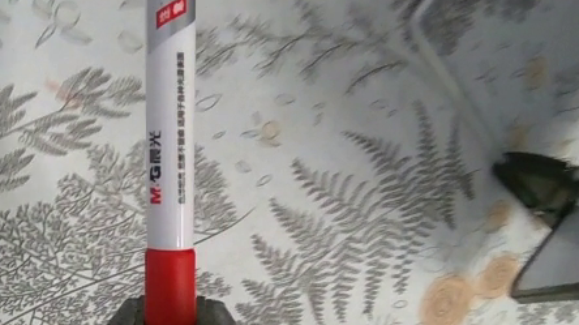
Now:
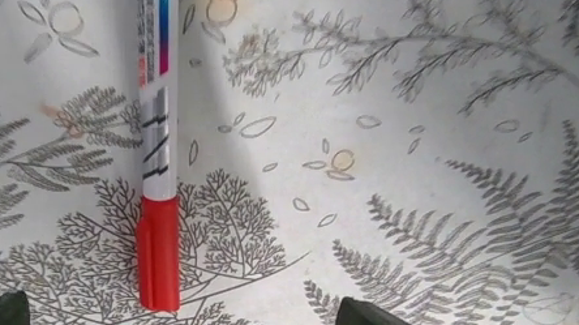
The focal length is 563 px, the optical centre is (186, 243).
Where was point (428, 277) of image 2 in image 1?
[342, 230]
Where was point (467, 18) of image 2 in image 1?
[341, 24]
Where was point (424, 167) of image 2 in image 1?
[327, 136]
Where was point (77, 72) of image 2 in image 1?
[74, 55]
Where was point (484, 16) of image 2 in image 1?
[351, 23]
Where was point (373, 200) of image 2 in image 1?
[295, 163]
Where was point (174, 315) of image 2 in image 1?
hidden
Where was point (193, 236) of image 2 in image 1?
hidden
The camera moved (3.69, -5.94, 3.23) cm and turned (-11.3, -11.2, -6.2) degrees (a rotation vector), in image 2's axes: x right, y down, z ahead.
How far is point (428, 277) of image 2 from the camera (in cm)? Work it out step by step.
Same point in image 1: (342, 230)
Lens distortion: small
With the camera's turn undone = (342, 230) rotated by (11.3, 11.2, 6.2) degrees = (481, 137)
Disparity in y = 137 - 277 = -140 px
Pixels from centre = 137 - 243 = -106 px
Depth = (focal length · move down - pixels from centre · move ahead) / disparity = (563 · (-5.94) - (-106) · 3.23) / (-140) = (-3344.22 - (-342.38)) / (-140) = -3001.84 / (-140) = 21.4 cm
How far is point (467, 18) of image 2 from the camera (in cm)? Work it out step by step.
Same point in image 1: (341, 24)
Lens distortion: small
With the camera's turn undone = (341, 24) rotated by (11.3, 11.2, 6.2) degrees = (528, -115)
Disparity in y = -115 - 18 = -133 px
Pixels from centre = -115 - 243 = -358 px
Depth = (focal length · move down - pixels from centre · move ahead) / disparity = (563 · (-5.94) - (-358) · 3.23) / (-133) = (-3344.22 - (-1156.34)) / (-133) = -2187.88 / (-133) = 16.5 cm
